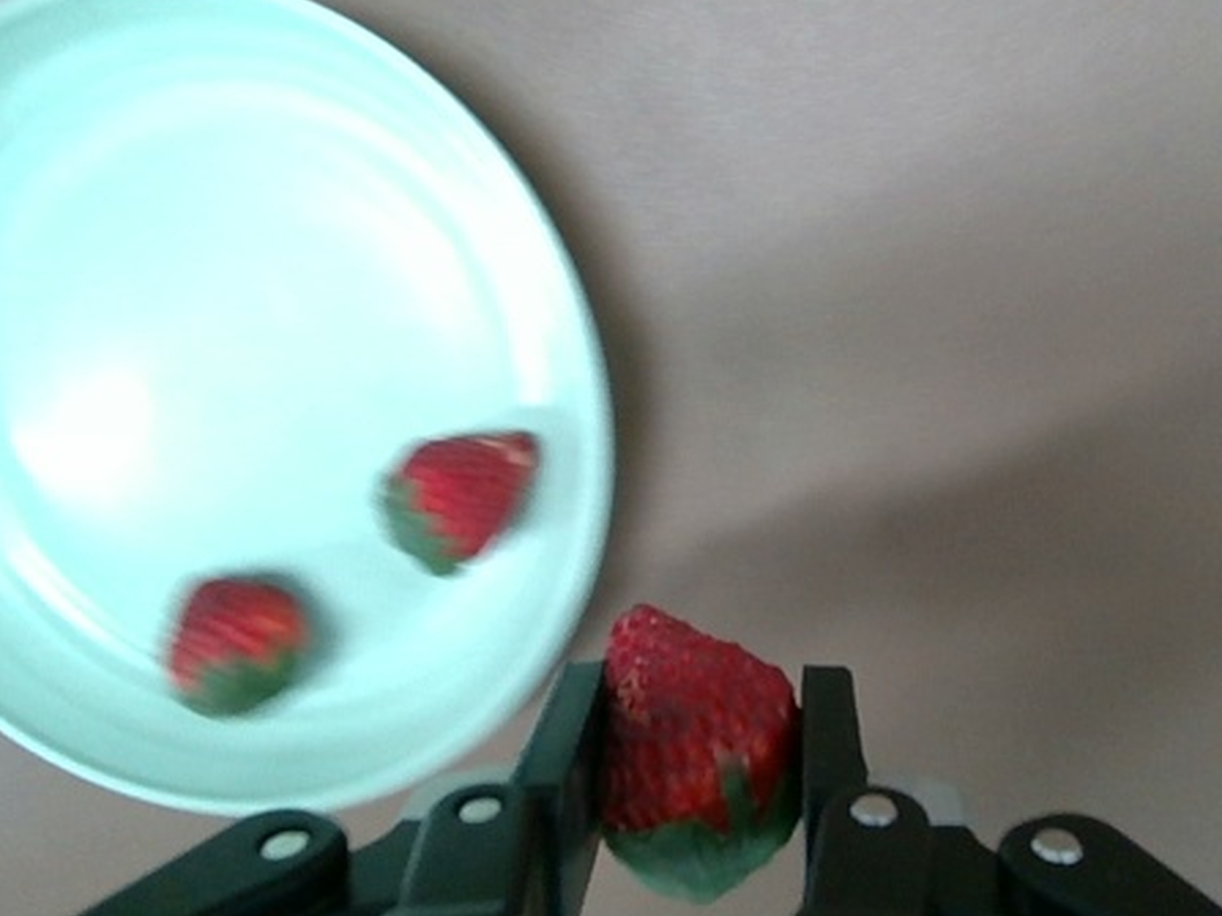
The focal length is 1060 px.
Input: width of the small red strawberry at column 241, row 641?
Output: A grasp on the small red strawberry at column 241, row 641 requires a jaw opening of about 3cm.
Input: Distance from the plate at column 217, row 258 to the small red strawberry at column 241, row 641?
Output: Between the small red strawberry at column 241, row 641 and the plate at column 217, row 258, the distance is 9cm.
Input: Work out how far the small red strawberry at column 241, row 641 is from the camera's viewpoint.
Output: Looking through the camera, the small red strawberry at column 241, row 641 is about 25cm away.
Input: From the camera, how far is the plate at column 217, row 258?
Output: The camera sees the plate at column 217, row 258 at a depth of 26cm.
